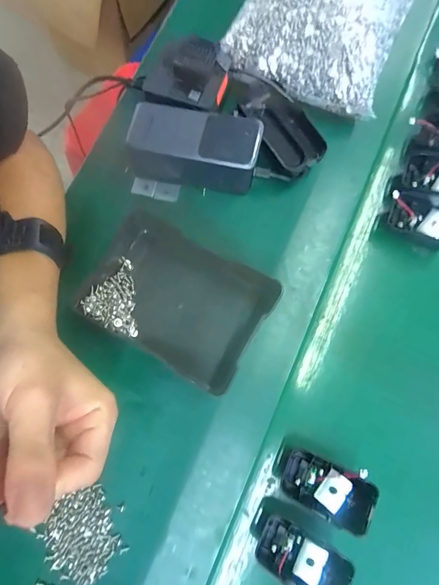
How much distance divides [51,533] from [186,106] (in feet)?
1.381

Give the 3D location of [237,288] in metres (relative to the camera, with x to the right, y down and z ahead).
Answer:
(0.015, -0.003, 0.332)

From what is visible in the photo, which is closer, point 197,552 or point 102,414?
point 102,414

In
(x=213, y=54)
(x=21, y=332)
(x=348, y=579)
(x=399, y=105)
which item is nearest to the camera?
(x=21, y=332)

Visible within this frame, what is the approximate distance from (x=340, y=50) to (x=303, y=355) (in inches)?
12.03

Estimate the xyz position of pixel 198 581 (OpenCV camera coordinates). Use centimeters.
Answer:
(-2.0, 24.4, 26.6)

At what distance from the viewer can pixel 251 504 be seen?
298 mm

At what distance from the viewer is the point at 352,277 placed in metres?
0.356

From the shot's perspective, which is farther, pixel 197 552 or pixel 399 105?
pixel 399 105

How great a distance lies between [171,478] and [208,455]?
0.129ft

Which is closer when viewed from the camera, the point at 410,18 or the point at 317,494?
the point at 317,494

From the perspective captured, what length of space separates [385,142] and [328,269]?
0.576ft

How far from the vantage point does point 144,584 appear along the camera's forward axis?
266 millimetres

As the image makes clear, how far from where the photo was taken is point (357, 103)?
35.8 centimetres

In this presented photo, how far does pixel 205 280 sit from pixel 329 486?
0.706 ft

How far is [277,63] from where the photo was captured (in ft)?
1.168

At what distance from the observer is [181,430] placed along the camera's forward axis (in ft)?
0.985

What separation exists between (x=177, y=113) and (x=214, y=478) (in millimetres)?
351

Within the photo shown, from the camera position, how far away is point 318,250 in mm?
354

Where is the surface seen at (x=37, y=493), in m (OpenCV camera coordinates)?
(-0.080, 0.087, 0.130)

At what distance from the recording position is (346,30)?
34.6 cm

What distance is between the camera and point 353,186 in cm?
38.3

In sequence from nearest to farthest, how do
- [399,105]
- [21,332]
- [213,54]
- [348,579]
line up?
[21,332] → [348,579] → [213,54] → [399,105]
